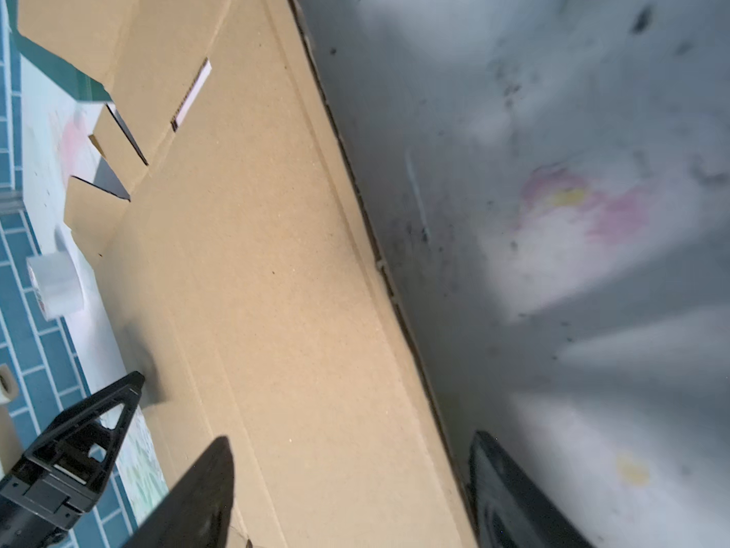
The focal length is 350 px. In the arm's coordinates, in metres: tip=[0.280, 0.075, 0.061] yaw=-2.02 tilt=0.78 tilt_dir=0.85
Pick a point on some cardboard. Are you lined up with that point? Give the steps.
Cardboard: pixel (243, 285)
Where the gripper would land if lowered straight down: (432, 372)
Gap right in the picture ≈ -0.108 m
Gap up in the picture ≈ 0.008 m
Picture right, in the arm's axes = (cos(yaw), sin(yaw)) = (cos(-2.02), sin(-2.02)) = (-0.434, -0.901)
Picture up, in the arm's axes = (-sin(yaw), cos(yaw)) = (0.901, -0.434)
Move = gap right × picture right + gap up × picture up = -0.108 × (-0.434, -0.901) + 0.008 × (0.901, -0.434) = (0.054, 0.094) m
Goal = tip + move = (0.280, 0.075) + (0.054, 0.094) = (0.334, 0.169) m
Distance to move = √(0.054² + 0.094²) = 0.108 m
Lined up (within 0.02 m)? 0.108 ≥ 0.02, so no
